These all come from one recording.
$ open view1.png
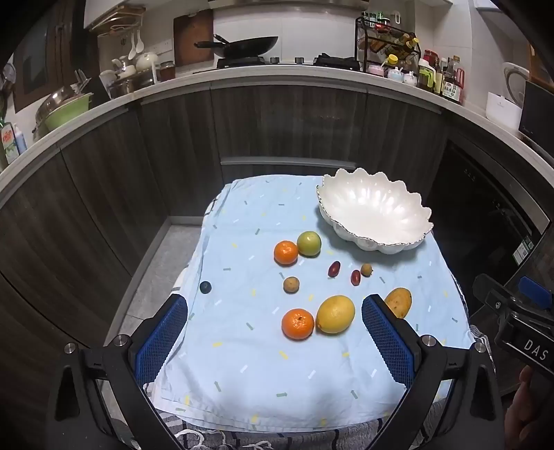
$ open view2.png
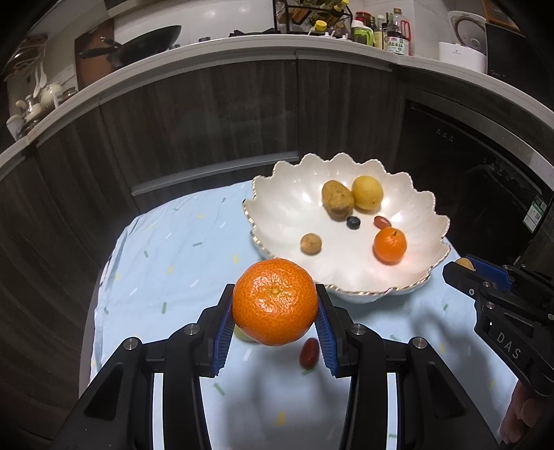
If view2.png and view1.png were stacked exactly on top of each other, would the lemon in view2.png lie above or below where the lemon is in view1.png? above
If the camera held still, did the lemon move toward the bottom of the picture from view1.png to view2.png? no
